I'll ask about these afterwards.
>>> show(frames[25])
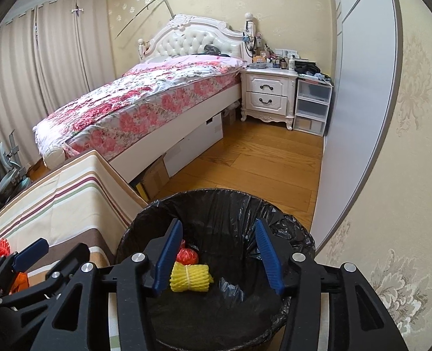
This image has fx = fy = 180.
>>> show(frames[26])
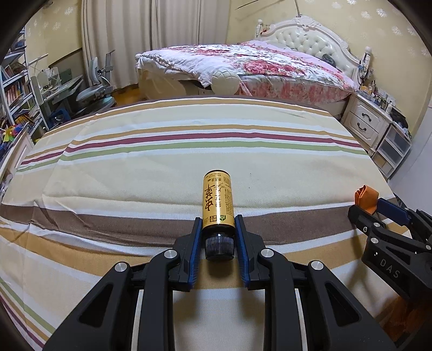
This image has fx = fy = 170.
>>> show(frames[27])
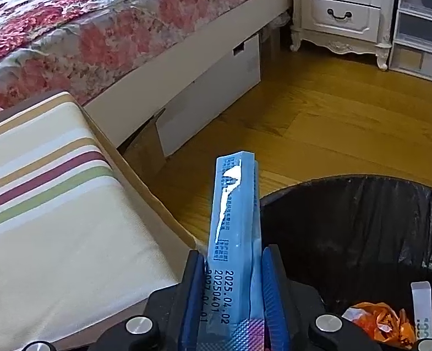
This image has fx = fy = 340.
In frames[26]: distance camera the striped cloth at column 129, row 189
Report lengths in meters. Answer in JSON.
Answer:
{"estimate_m": 0.151}
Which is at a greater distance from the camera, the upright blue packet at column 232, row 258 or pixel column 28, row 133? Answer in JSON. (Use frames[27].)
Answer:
{"estimate": "pixel column 28, row 133"}
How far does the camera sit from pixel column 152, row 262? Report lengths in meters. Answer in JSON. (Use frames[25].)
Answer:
{"estimate_m": 0.072}
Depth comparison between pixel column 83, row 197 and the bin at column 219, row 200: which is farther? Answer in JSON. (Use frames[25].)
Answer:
{"estimate": "bin at column 219, row 200"}
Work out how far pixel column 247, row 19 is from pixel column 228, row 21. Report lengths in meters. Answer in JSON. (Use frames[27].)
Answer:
{"estimate_m": 0.159}
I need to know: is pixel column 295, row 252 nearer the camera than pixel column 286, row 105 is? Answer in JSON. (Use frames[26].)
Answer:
{"estimate": true}
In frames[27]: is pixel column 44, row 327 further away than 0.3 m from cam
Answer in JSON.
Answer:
{"estimate": false}
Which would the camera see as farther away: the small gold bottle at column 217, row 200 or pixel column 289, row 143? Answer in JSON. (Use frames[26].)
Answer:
{"estimate": "pixel column 289, row 143"}
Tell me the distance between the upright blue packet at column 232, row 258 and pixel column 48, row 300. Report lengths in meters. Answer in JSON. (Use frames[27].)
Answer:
{"estimate_m": 0.105}
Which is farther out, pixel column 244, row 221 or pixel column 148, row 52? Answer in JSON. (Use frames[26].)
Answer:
{"estimate": "pixel column 148, row 52"}
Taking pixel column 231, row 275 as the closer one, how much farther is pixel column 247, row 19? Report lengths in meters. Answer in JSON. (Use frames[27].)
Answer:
{"estimate_m": 1.161}
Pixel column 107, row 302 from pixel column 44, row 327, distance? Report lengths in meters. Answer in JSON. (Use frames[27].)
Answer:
{"estimate_m": 0.037}
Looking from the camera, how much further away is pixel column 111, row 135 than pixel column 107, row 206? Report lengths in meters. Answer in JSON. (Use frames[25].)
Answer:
{"estimate_m": 0.427}
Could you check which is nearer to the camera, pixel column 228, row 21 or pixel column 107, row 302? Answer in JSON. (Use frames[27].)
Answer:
{"estimate": "pixel column 107, row 302"}
